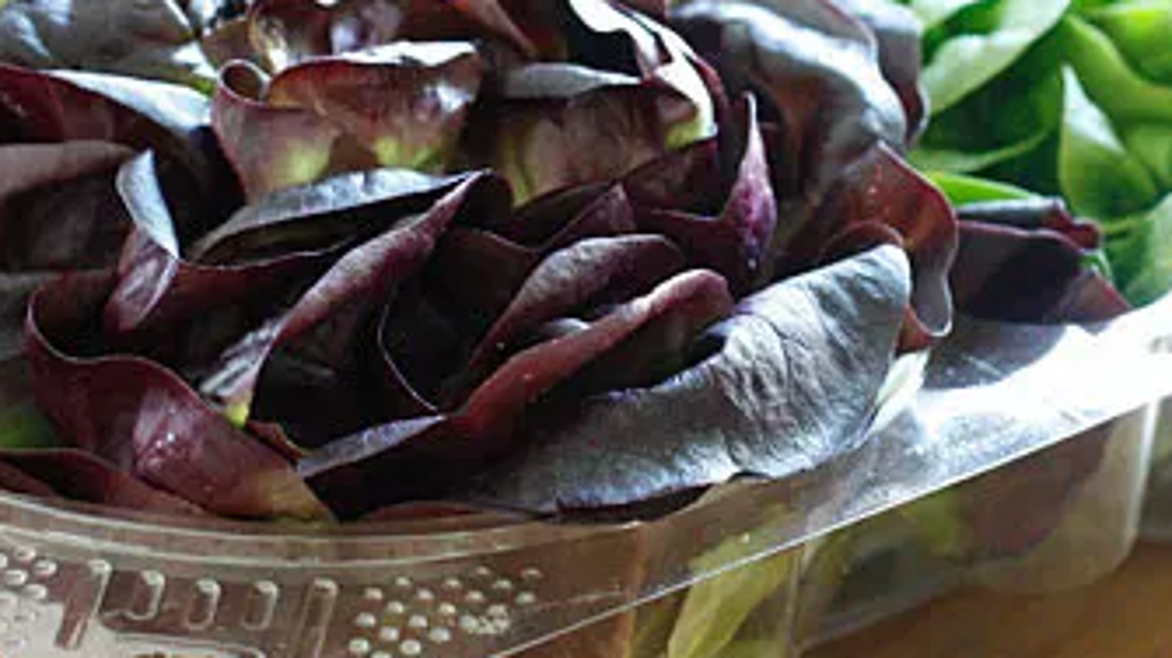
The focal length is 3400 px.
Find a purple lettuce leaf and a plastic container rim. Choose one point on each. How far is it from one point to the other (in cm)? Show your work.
Purple lettuce leaf: pixel (729, 400), depth ~ 35.1 cm
Plastic container rim: pixel (124, 526), depth ~ 36.2 cm
Gap in the image plane ~ 6.5 cm
Depth gap = 36.2 - 35.1 = 1.1 cm
Total distance = sqrt(gap in the image plane**2 + depth gap**2) = sqrt(6.5**2 + 1.1**2) = 6.6 cm
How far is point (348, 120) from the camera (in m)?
0.369
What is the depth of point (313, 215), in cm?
35.9
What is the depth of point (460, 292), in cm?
36.9
